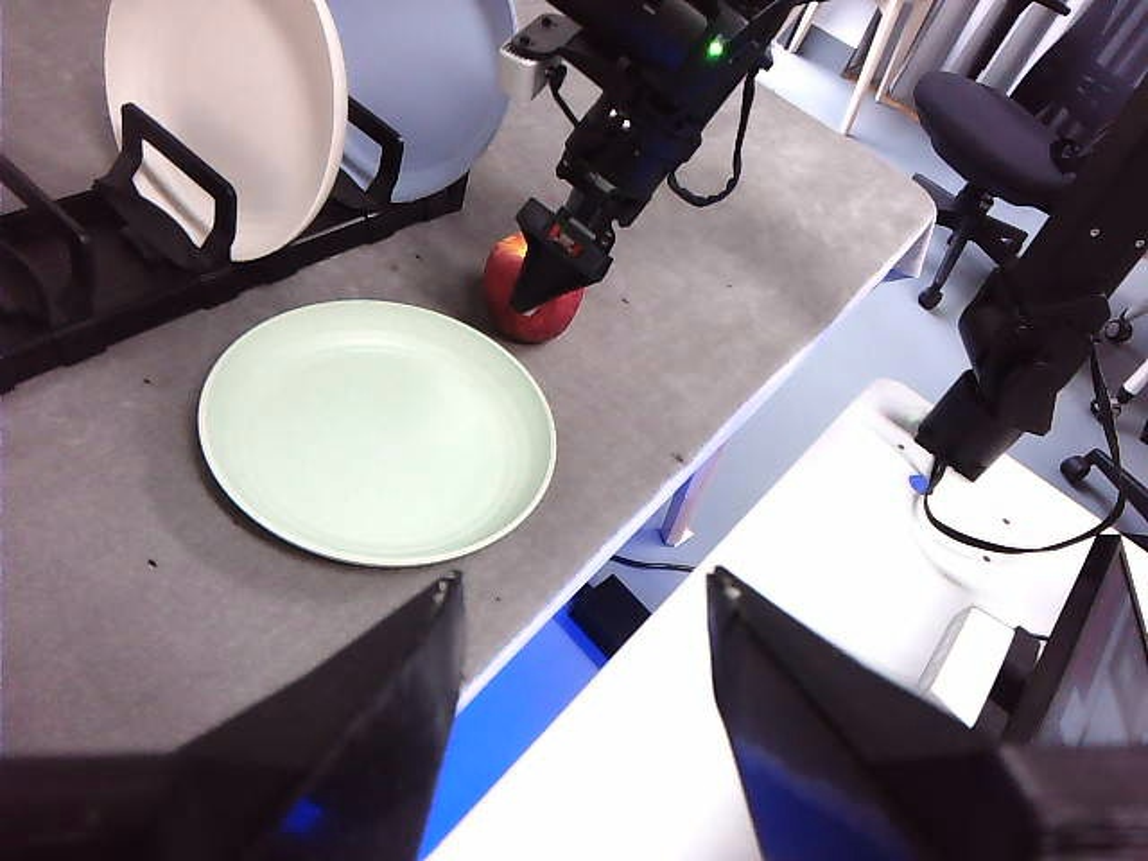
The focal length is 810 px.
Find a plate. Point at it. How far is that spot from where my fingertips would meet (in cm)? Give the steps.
Where the fingertips would meet: at (586, 596), depth: about 13.3 cm
Plate: at (372, 431), depth: about 49.0 cm
Ahead = object depth - fingertip depth = 49.0 - 13.3 = 35.7 cm
Right of the fingertips: about -12.9 cm
Down from the fingertips: about -2.7 cm
Straight-line distance = sqrt(ahead^2 + right^2 + down^2) = sqrt(35.7^2 + (-12.9)^2 + (-2.7)^2) = 38.1 cm
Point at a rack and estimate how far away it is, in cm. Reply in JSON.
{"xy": [137, 278], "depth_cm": 51.0}
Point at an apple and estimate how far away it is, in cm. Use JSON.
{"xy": [535, 327], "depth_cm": 56.4}
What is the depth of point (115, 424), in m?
0.448
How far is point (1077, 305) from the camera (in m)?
0.525
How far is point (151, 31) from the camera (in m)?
0.517
